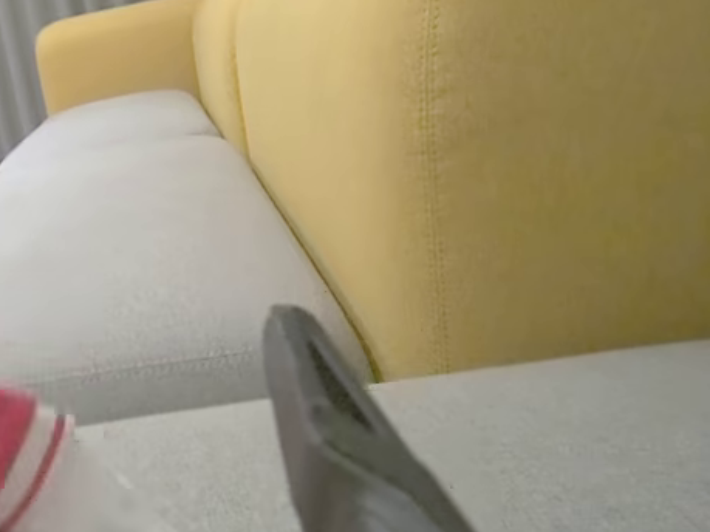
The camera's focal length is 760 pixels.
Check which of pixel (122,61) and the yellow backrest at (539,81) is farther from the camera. Pixel (122,61)
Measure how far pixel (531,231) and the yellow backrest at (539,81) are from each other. Approx. 0.102 metres
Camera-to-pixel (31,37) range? Approx. 3.411 metres
